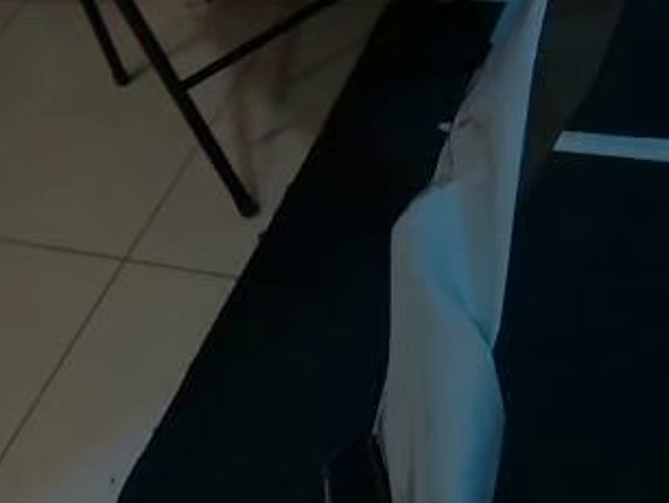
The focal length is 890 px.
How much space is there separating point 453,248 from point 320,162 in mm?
1137

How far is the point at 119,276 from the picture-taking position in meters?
1.163

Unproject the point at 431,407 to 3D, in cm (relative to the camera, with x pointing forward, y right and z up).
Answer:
(7.5, 0.8, -1.3)

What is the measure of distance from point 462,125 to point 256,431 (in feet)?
2.889

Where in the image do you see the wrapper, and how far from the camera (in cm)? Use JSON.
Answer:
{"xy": [471, 385], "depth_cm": 7.4}

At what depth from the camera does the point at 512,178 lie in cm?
8.6

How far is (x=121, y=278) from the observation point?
115.9cm

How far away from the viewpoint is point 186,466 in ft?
3.074

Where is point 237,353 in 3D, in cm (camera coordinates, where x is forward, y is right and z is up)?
(102.4, -11.2, -11.8)

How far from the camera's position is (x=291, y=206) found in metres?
1.171

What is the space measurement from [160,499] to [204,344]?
200 millimetres

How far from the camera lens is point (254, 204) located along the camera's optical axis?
119.3cm

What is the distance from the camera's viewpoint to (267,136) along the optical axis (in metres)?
1.288

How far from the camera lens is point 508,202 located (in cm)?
8.5
